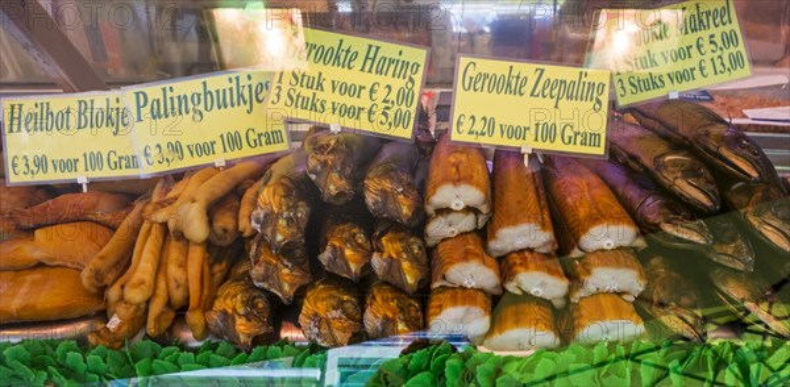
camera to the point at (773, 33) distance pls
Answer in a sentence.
The camera is separated from the point at (773, 33) by 147.0 centimetres.
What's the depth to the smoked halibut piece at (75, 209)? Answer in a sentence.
The smoked halibut piece at (75, 209) lies at roughly 100.2 centimetres from the camera.
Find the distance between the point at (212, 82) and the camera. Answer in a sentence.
The point at (212, 82) appears at a camera distance of 97.2 centimetres.
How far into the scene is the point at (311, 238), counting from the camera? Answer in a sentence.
In this image, the depth of the point at (311, 238) is roughly 94.9 centimetres.
